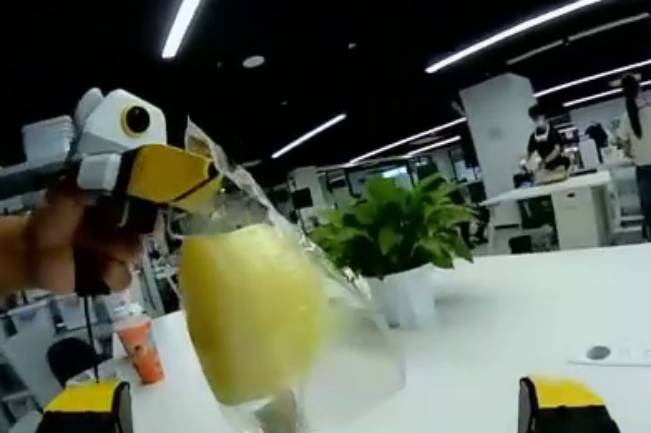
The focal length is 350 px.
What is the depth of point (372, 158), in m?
5.78
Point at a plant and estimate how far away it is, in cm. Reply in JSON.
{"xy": [397, 229], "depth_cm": 69.9}
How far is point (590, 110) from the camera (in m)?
4.54
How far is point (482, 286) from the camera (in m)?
0.85
